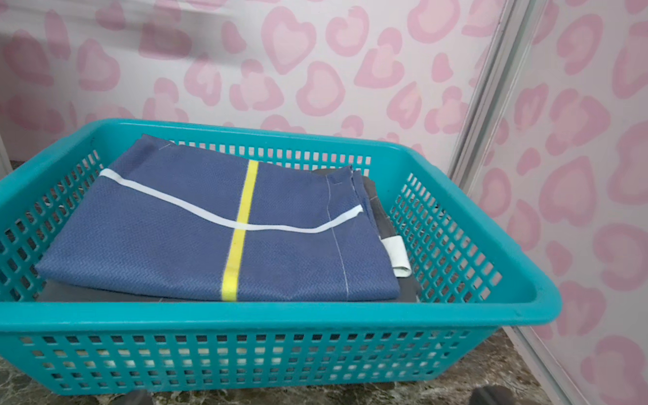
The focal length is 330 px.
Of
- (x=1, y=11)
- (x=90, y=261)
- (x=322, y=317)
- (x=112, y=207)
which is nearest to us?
(x=322, y=317)

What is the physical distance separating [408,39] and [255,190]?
327 millimetres

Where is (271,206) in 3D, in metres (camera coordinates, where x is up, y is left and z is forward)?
(-0.004, 0.045, 0.275)

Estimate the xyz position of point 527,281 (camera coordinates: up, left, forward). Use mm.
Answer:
(-48, -130, 215)

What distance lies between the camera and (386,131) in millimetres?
528

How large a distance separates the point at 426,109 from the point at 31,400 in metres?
0.536

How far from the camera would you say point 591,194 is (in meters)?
0.362

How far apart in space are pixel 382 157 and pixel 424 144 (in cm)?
17.6

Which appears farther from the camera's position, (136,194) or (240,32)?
(240,32)

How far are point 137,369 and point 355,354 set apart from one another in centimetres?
13.3

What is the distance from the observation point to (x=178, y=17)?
0.434 meters

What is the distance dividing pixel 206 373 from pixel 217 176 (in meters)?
0.150

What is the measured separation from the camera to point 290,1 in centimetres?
44.0

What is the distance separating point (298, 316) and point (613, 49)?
415 mm

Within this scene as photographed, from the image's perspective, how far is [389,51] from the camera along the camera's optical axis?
47.9cm

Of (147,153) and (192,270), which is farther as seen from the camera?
(147,153)

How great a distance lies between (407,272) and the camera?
0.224 m

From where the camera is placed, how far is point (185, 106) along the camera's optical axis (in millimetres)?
480

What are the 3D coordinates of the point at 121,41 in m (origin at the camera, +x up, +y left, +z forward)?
(0.201, 0.272, 0.438)

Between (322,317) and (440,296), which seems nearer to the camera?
(322,317)

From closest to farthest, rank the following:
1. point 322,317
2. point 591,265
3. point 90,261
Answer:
point 322,317 → point 90,261 → point 591,265

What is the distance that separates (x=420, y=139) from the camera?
53.9 cm

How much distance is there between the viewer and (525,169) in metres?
0.451
